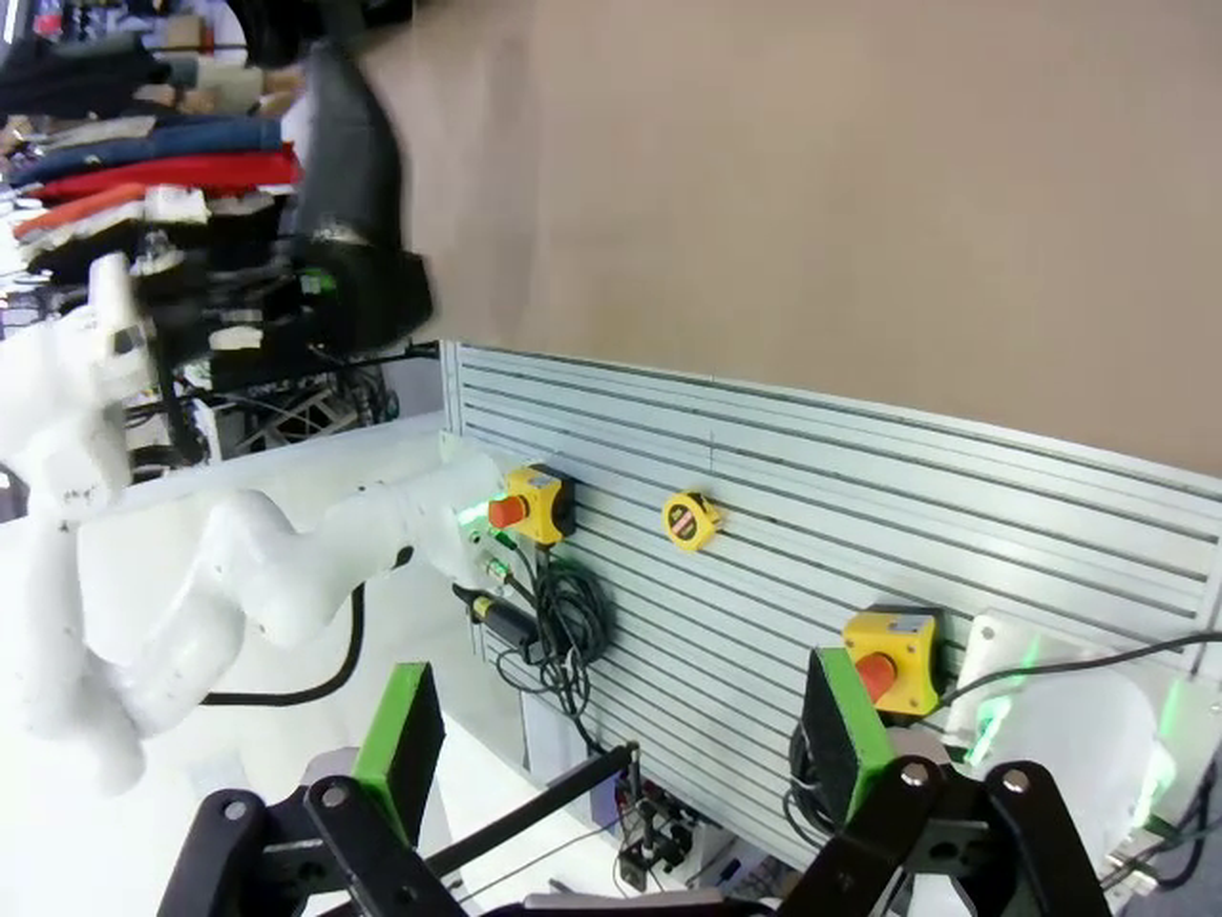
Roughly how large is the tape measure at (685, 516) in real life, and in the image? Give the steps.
Real size ≈ 6.1 cm
Edge pixels: (668, 500), (709, 540)
Size in the image = √((709 − 668)² + (540 − 500)²) = 57 px
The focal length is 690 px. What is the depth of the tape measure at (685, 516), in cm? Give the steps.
Distance from the camera = focal length × real size ÷ size in the image = 690 × 6.1 ÷ 57 = 73.8 cm
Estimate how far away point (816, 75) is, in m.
0.363
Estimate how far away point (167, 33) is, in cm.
410.8
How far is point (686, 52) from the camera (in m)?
0.425
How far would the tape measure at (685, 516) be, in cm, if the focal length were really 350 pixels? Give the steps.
Distance from the camera = focal length × real size ÷ size in the image = 350 × 6.1 ÷ 57 = 37.5 cm
